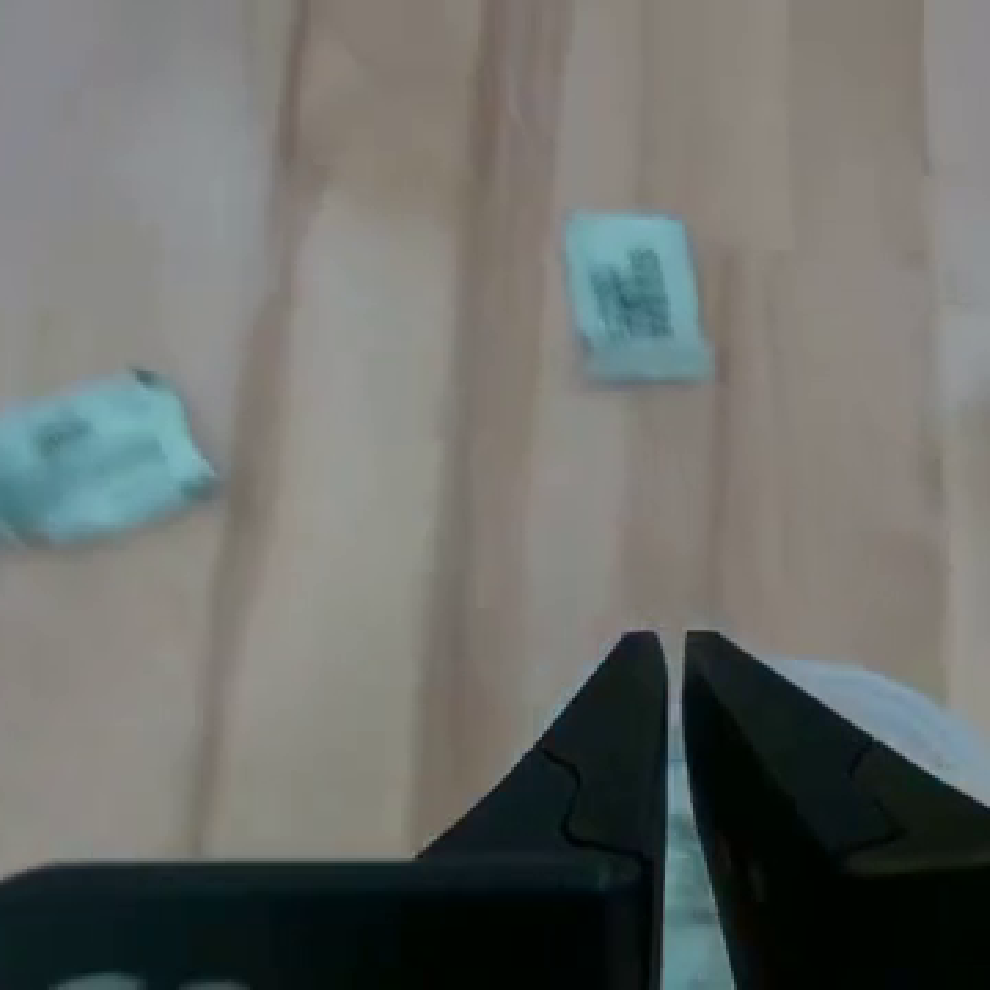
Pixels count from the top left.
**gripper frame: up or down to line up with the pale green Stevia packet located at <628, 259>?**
It's up.

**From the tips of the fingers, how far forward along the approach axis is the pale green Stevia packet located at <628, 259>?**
Around 5.7 inches to go.

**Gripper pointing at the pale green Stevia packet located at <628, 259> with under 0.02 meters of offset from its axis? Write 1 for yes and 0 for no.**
0

